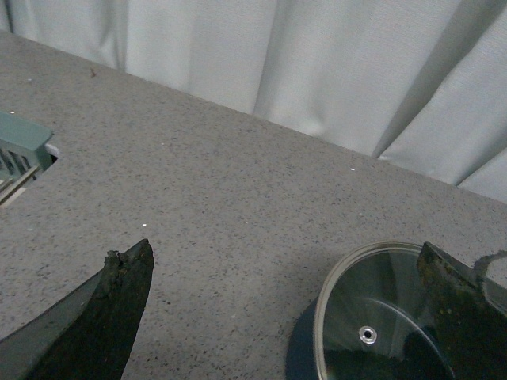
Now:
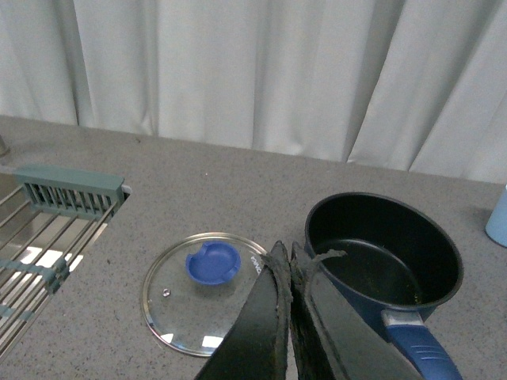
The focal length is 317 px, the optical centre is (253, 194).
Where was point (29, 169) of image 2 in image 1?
out of view
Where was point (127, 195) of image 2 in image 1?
[54, 159]
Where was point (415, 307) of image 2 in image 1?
out of view
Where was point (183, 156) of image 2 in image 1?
[152, 110]
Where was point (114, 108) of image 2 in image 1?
[60, 15]
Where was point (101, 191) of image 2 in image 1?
[12, 148]
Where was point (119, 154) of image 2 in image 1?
[57, 91]
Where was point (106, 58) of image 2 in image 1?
out of view
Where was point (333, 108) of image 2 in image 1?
[383, 80]
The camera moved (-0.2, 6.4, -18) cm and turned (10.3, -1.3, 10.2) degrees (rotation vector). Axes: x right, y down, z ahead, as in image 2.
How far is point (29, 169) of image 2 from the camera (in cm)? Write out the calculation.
Same point in image 1: out of view, so can't triangulate
Depth: about 56.1 cm
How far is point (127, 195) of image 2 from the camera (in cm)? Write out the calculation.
Same point in image 1: (54, 159)
Lens distortion: small
With the camera's turn undone = (54, 159) rotated by (-10.3, 1.3, -10.2) degrees = (65, 251)
Disparity in x = 65 - 127 = -62 px
Pixels from centre = 65 - 253 = -188 px
Depth = (focal length * move right - pixels from centre * move ahead) / disparity = (317 * (-0.2) - (-188) * (-18)) / (-62) = (-63.4 - 3384) / (-62) = -3447.4 / (-62) = 55.6 cm
